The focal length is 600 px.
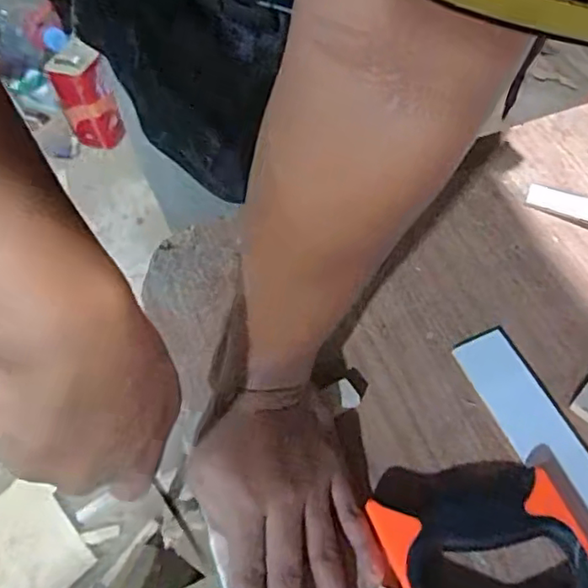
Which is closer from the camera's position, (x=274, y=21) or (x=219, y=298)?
(x=274, y=21)

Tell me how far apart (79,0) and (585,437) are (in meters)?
0.540

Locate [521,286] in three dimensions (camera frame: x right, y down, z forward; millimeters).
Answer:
(186, -6, 473)

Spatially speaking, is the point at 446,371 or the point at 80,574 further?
the point at 80,574

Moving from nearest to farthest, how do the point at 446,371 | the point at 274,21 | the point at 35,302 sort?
the point at 35,302, the point at 274,21, the point at 446,371

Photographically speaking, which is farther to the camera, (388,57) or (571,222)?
(571,222)

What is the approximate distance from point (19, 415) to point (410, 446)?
10.06 inches

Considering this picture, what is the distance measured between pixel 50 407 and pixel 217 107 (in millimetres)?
261

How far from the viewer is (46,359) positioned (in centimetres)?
23.2

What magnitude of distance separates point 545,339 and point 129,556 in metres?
0.894

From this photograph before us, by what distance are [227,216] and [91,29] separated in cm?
19.6

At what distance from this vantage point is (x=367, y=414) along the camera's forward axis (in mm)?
430

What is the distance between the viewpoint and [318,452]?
385mm

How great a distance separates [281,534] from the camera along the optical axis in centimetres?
35.7

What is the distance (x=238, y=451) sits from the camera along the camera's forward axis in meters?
0.365

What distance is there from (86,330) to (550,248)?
0.397 m

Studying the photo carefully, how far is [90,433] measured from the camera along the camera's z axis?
26.3 centimetres

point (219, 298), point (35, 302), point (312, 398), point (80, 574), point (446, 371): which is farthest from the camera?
point (80, 574)

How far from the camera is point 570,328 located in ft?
1.474

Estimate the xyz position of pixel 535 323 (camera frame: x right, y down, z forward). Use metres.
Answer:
(0.189, 0.023, 0.453)

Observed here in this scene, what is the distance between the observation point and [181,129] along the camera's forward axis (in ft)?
1.588

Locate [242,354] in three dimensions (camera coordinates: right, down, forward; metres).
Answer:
(-0.029, 0.036, 0.367)

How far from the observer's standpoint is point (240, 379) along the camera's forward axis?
38.4 centimetres
